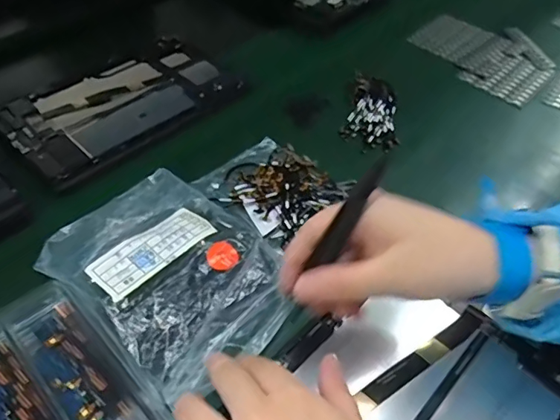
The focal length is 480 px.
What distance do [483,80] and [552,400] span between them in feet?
1.299

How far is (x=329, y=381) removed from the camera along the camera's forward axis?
0.842 feet

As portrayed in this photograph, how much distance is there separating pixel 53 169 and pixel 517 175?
447 mm

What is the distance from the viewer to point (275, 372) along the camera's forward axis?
0.255m

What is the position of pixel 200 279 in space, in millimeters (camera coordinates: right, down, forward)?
(-59, 52, 359)

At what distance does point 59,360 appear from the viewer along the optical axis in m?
0.322

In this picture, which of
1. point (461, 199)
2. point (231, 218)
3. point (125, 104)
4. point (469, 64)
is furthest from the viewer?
point (469, 64)

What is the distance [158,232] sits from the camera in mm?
378

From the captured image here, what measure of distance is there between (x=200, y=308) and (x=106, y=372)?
2.90 inches

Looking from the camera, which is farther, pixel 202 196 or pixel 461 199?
pixel 461 199

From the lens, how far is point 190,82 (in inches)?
21.54

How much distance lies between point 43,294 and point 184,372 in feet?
0.405

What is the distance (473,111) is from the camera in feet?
1.725

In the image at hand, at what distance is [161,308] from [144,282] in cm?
2.3

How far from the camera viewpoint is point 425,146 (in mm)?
488

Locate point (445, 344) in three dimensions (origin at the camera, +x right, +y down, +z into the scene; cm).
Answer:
(10.9, 8.9, 31.8)

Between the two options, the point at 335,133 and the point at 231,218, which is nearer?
the point at 231,218

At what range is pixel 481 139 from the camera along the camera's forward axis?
49.7cm

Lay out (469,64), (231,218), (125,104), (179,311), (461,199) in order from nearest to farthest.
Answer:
1. (179,311)
2. (231,218)
3. (461,199)
4. (125,104)
5. (469,64)

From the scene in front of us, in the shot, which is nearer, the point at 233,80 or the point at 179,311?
the point at 179,311

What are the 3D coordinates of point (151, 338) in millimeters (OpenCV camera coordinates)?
(-87, 87, 327)

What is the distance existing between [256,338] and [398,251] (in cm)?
13.7

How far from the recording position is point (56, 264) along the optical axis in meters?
0.353
